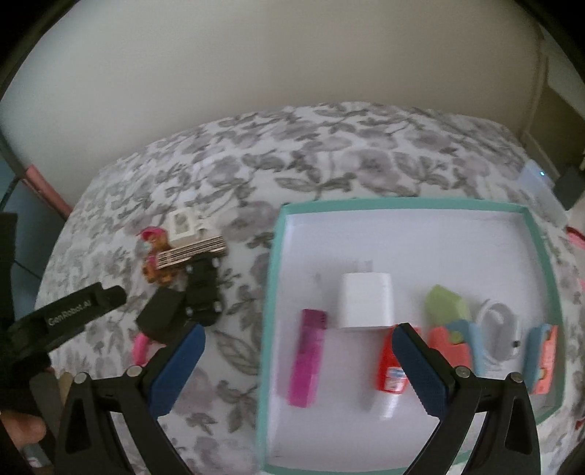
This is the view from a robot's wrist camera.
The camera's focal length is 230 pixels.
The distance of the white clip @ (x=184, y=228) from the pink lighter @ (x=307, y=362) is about 19.8 cm.
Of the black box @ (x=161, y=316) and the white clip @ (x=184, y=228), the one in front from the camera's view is the black box.
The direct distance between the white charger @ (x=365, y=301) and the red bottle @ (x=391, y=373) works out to 5.7 cm.
